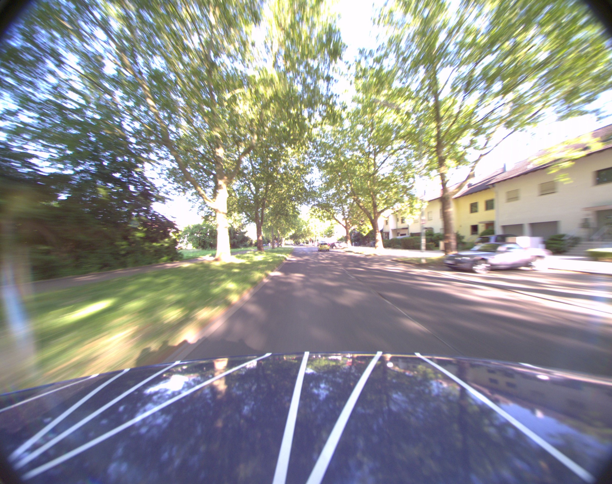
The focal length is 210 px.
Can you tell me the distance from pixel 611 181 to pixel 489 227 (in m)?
10.9

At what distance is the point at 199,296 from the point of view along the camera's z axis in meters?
6.27

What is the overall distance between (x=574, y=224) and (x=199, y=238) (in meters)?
54.8

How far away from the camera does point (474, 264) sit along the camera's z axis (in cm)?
880

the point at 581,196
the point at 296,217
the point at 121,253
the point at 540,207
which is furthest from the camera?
the point at 296,217

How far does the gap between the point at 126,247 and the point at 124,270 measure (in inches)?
238

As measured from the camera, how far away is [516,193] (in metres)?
19.8

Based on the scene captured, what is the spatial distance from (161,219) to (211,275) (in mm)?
14276

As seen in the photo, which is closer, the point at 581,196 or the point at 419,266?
the point at 419,266

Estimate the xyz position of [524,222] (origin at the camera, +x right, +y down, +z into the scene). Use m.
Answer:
(19.27, -1.99, 19.10)

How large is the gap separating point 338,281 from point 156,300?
616 cm

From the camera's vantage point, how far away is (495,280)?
26.7ft

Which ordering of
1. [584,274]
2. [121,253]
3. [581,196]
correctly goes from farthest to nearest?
[581,196], [121,253], [584,274]

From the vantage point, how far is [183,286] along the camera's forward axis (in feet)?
25.4

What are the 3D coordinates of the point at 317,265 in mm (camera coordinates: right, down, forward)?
(764, 1477, 15180)

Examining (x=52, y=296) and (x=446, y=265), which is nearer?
(x=52, y=296)

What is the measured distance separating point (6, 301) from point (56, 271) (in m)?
5.72

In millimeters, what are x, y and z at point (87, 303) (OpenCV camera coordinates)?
(-5591, 1506, 5478)

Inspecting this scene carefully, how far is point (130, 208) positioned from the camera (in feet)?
53.7

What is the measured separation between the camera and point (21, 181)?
913 cm

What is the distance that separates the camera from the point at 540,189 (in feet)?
58.4

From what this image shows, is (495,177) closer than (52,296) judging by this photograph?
No

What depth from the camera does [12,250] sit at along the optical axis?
8.75 m
